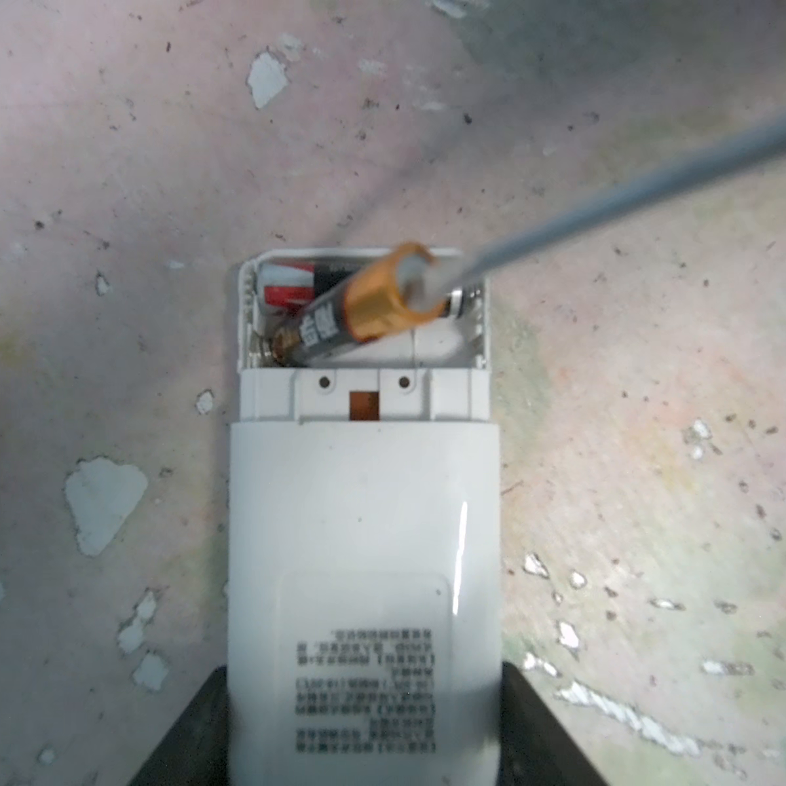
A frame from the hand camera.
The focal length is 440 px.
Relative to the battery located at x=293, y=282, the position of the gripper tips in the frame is lower.
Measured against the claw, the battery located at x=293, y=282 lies left.
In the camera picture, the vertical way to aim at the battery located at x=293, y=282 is up.
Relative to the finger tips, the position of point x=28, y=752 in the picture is lower.
